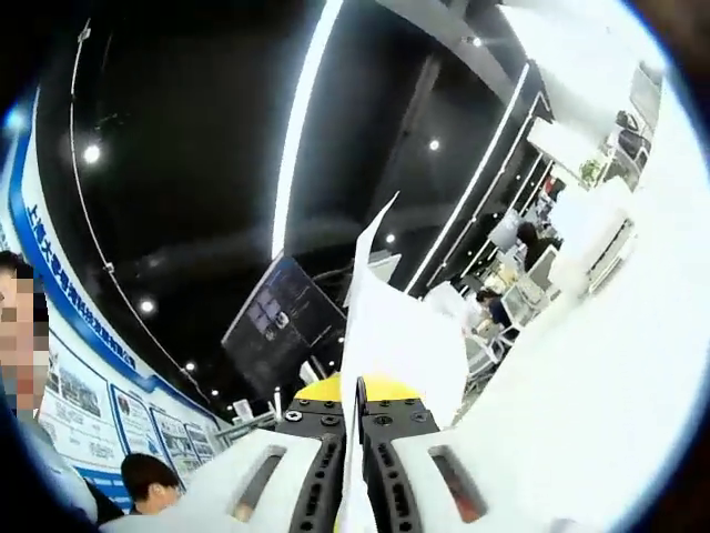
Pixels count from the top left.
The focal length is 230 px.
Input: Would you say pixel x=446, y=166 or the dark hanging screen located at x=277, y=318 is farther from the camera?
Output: Pixel x=446, y=166.
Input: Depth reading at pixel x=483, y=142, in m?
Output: 3.12 m.
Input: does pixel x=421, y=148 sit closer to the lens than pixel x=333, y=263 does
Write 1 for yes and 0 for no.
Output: 1
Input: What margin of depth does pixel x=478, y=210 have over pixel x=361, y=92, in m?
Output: 2.87 m.
